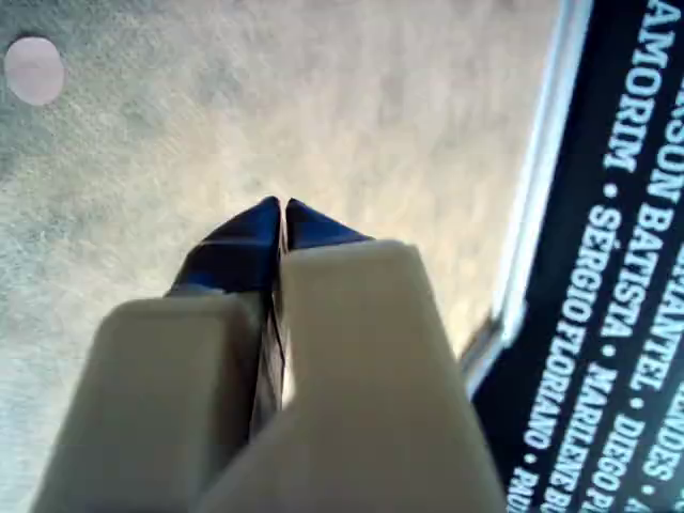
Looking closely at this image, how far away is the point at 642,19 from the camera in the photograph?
47.6 centimetres

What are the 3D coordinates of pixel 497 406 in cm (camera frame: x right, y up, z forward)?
(19.1, -17.2, 72.4)

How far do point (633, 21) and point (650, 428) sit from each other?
430 millimetres

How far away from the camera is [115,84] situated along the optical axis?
135 millimetres

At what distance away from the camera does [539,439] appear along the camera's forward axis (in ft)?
2.327

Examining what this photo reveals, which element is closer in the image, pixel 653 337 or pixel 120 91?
pixel 120 91

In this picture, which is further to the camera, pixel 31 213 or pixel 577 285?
pixel 577 285

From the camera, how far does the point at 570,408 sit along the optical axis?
0.666 meters

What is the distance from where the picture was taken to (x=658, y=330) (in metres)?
0.572

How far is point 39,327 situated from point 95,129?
52mm

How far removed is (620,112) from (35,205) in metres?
0.524

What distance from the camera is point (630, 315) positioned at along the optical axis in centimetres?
58.3

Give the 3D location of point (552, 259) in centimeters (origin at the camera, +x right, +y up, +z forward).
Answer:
(22.0, 1.8, 60.6)

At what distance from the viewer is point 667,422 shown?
60.6 cm

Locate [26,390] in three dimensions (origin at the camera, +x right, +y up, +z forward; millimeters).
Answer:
(-84, -30, 141)

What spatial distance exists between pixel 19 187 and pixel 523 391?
26.03 inches

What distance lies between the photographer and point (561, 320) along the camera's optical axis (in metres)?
0.628

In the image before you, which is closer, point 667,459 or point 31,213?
point 31,213

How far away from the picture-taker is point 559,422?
2.236ft

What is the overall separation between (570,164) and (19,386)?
1.760ft

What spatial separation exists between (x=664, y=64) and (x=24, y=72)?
0.522 m
